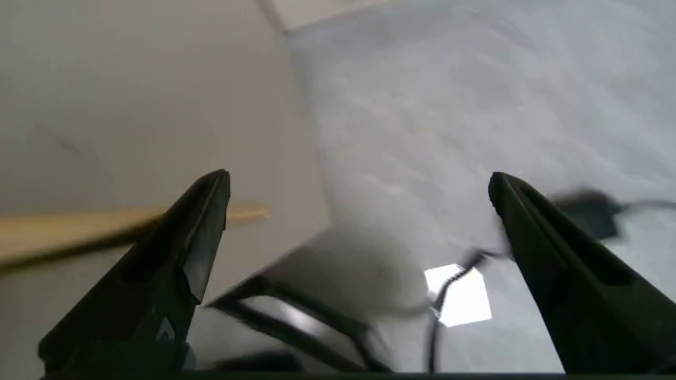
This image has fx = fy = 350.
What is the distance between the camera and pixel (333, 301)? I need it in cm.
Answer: About 74.8 cm
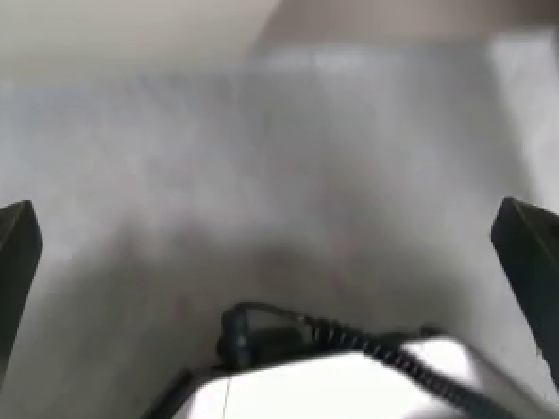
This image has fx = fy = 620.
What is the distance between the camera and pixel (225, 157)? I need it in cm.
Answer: About 74.3 cm
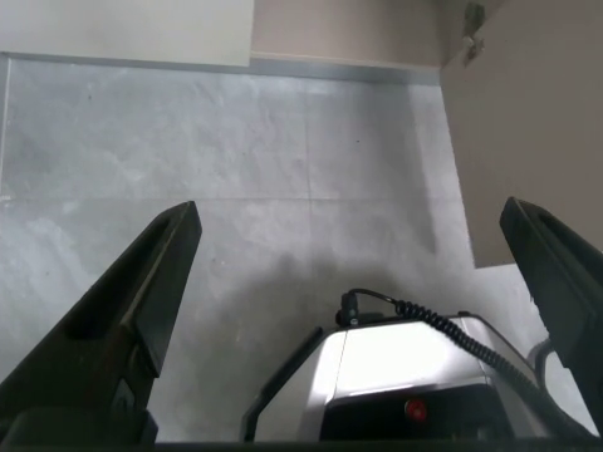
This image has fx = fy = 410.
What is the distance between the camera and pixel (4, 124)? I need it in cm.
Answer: About 74.1 cm
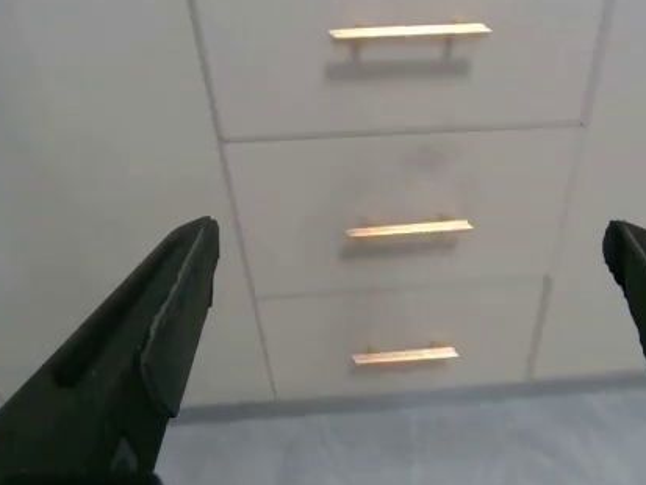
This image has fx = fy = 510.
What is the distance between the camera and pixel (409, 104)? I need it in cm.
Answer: About 55.9 cm
